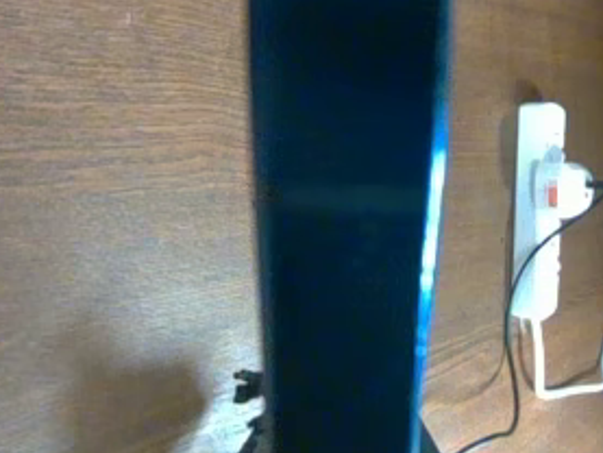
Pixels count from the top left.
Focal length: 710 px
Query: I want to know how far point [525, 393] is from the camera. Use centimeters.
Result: About 72 centimeters.
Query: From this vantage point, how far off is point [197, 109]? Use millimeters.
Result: About 378 millimeters.
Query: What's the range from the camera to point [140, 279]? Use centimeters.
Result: About 36 centimeters.
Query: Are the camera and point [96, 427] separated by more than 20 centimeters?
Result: Yes.
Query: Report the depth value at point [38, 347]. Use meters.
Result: About 0.33 meters.
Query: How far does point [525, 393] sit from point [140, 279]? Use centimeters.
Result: About 50 centimeters.
